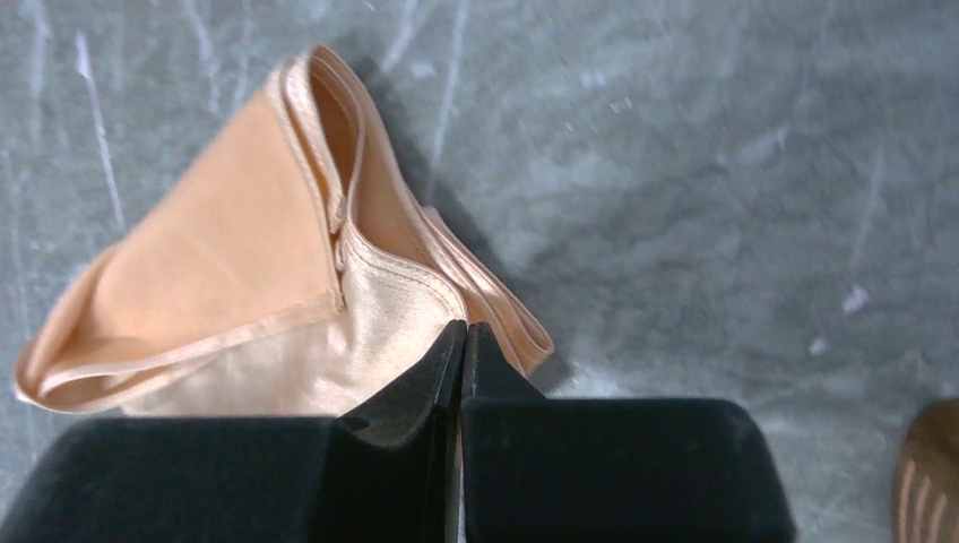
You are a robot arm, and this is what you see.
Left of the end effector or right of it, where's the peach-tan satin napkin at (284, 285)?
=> left
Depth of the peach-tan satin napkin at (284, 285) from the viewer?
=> 197 mm
